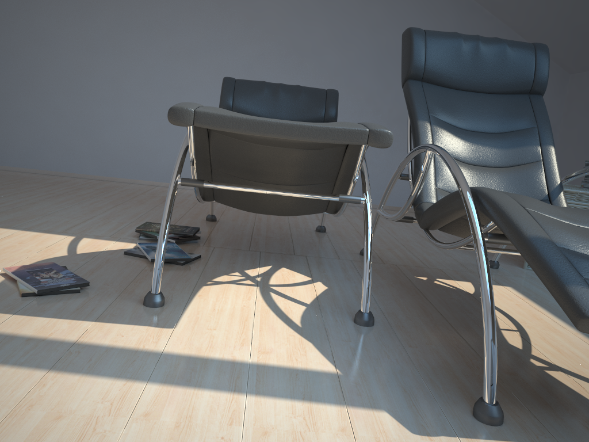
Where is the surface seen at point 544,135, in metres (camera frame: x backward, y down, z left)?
(-2.43, -0.41, -1.19)

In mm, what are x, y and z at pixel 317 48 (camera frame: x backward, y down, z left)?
(-4824, -1635, -220)

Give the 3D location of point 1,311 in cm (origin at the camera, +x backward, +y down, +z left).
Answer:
(-162, 29, 93)

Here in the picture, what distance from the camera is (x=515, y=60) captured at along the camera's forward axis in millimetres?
2572

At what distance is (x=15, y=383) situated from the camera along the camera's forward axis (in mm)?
1209

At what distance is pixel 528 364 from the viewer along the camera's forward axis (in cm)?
166

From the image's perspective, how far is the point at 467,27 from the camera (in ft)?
15.9

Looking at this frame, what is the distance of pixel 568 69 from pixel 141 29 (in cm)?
406

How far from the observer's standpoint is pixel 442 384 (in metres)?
1.45

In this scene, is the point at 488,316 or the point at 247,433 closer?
the point at 247,433

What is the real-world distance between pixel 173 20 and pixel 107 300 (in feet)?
12.0

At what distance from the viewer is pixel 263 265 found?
8.21ft

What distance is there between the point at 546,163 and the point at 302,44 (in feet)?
9.95

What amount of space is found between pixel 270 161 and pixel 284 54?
3062 mm

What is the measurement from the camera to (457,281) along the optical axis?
2.62 meters

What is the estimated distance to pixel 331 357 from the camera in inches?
60.8

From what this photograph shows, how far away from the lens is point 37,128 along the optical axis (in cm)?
485

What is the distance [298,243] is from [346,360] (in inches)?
62.9

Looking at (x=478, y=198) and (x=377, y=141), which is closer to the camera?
(x=377, y=141)

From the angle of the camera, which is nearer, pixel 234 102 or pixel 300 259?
pixel 300 259

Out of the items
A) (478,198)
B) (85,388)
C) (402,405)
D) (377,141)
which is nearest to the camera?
(85,388)

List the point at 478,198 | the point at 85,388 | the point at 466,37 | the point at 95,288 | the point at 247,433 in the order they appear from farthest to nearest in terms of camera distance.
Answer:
1. the point at 466,37
2. the point at 95,288
3. the point at 478,198
4. the point at 85,388
5. the point at 247,433

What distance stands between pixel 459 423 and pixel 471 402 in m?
0.13
